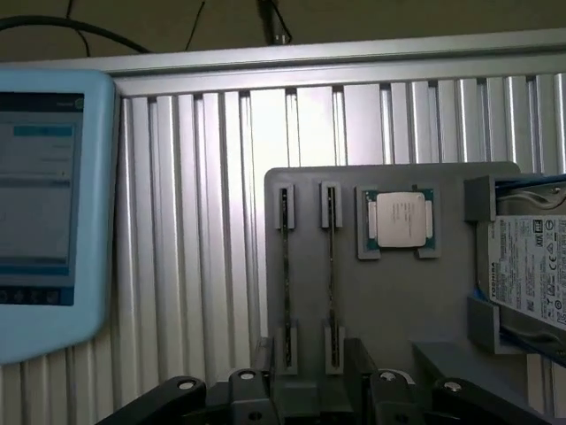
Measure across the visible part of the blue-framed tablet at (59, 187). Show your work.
Actual size ≈ 21.4 cm
Opposite edges: (59, 70), (59, 348)
Size in the image = 348 - 70 = 278 px
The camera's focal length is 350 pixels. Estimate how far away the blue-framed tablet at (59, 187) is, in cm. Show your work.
Depth = focal length × actual size / size in the image = 350 × 21.4 / 278 = 26.9 cm
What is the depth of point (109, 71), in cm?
29.9
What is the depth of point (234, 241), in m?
0.296
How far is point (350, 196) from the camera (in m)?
0.283
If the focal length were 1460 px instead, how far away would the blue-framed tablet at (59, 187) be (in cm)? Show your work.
Depth = focal length × actual size / size in the image = 1460 × 21.4 / 278 = 112.4 cm
